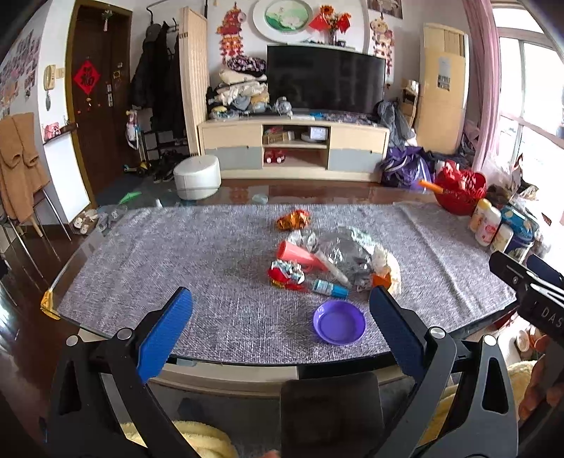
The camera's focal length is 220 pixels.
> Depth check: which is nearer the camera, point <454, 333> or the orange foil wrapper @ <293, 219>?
point <454, 333>
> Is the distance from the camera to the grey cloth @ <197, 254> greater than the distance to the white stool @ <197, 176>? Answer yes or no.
no
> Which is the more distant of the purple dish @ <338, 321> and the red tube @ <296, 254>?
the red tube
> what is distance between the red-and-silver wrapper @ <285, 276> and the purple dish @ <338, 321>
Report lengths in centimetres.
approx. 11 centimeters
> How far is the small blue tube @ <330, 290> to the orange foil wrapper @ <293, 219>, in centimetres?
approx. 18 centimeters
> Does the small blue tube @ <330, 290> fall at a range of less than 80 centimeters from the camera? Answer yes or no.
yes
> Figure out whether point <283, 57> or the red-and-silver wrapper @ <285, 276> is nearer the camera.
the red-and-silver wrapper @ <285, 276>
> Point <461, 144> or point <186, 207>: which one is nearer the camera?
point <186, 207>
